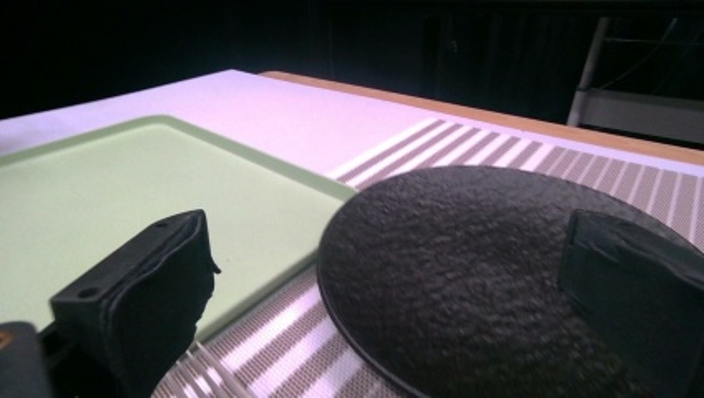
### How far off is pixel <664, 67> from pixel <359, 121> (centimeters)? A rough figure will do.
Somewhere around 159 cm.

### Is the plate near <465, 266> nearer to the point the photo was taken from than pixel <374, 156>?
yes

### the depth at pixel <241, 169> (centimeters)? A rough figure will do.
Approximately 35 cm.

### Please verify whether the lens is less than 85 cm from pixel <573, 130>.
yes

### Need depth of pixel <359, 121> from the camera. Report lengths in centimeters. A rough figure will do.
Roughly 46 cm.

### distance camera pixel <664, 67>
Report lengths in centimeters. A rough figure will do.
140 cm, roughly.

